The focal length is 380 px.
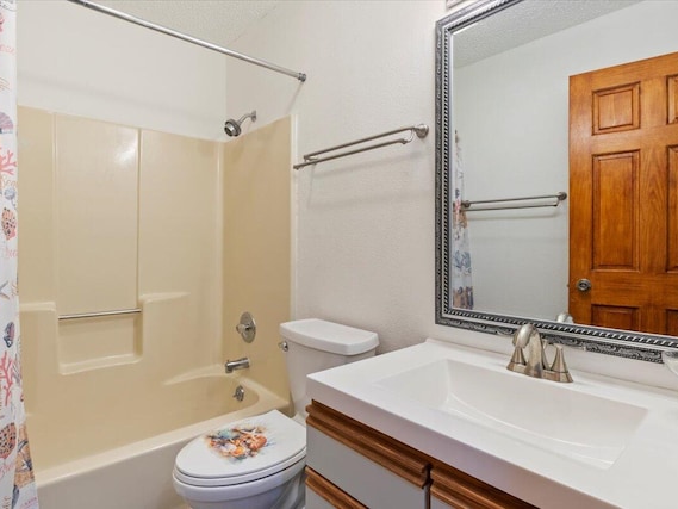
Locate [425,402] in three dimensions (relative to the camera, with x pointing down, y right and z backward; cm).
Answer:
(39, 23, -102)

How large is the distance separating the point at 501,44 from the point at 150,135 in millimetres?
1843

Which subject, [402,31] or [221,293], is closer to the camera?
[402,31]

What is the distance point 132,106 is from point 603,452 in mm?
2520

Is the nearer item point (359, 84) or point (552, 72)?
point (552, 72)

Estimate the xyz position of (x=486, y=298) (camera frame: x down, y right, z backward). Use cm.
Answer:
(14, 45, -118)

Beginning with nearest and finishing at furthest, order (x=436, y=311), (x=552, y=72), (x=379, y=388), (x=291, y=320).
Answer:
(x=379, y=388) < (x=552, y=72) < (x=436, y=311) < (x=291, y=320)

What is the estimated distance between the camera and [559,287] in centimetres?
104

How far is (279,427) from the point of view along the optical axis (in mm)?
1401

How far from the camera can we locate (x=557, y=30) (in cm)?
105

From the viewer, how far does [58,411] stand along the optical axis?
179 centimetres

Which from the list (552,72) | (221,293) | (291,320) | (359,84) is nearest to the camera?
(552,72)

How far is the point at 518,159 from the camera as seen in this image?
1132 mm

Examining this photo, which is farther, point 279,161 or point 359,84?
point 279,161

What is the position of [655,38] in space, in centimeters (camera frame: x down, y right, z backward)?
(-50, 73, -91)

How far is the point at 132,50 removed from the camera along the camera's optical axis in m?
2.13

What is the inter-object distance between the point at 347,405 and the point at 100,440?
169 cm

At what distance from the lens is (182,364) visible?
2.23 metres

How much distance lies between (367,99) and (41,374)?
197cm

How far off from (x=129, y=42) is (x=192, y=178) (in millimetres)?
816

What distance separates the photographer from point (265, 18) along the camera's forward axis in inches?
80.5

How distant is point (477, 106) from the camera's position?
3.95 ft

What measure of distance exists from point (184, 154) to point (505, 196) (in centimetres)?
187
